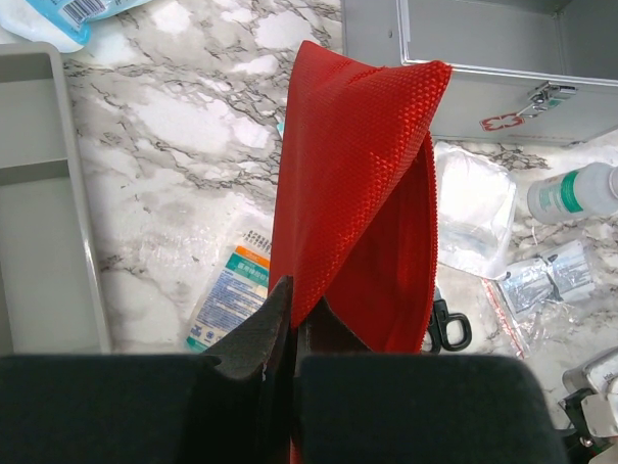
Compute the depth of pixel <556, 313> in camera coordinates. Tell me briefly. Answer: It's 379 millimetres away.
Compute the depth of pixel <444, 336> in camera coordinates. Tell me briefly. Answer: It's 349 millimetres away.
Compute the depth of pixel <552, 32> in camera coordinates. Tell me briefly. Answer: It's 425 millimetres away.
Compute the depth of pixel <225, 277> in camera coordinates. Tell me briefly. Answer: It's 321 millimetres away.
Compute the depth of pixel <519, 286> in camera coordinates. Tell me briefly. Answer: It's 368 millimetres away.
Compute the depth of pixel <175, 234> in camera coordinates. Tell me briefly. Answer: It's 321 millimetres away.
